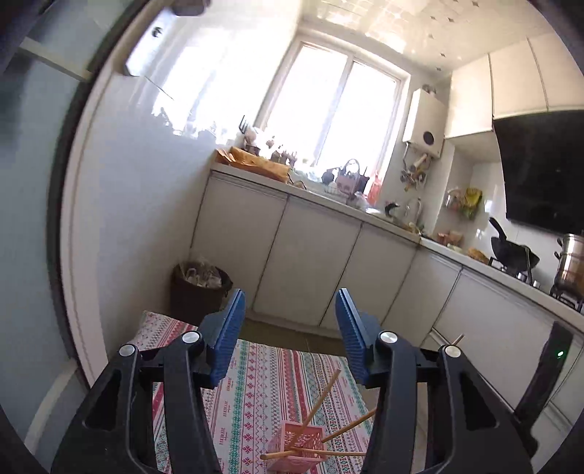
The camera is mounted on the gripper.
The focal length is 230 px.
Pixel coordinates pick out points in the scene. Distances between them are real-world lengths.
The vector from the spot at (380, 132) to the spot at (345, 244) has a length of 117.8 centimeters.
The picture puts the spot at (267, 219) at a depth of 107.0 centimeters.
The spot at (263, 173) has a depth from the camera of 102.3 centimeters.
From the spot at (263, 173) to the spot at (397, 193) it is 116.3 centimeters.
